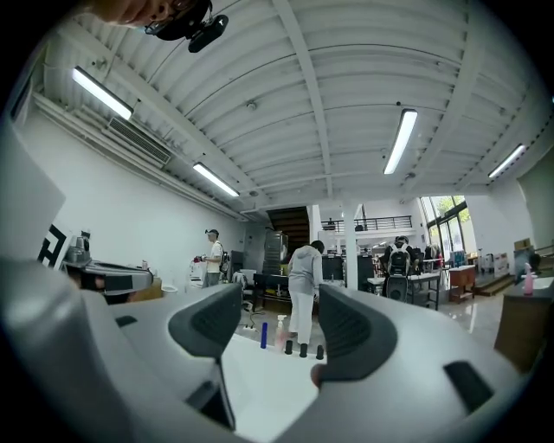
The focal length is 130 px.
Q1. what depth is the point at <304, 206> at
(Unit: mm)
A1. 3892 millimeters.

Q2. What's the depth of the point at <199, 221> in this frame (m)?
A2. 3.354 meters.

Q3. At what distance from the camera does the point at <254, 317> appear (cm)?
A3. 226.6 centimeters.

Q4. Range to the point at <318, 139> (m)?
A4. 1.800 meters.

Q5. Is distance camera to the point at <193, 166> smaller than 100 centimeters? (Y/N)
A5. N.

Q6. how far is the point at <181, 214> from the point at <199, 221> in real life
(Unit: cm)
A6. 58.5 centimeters.

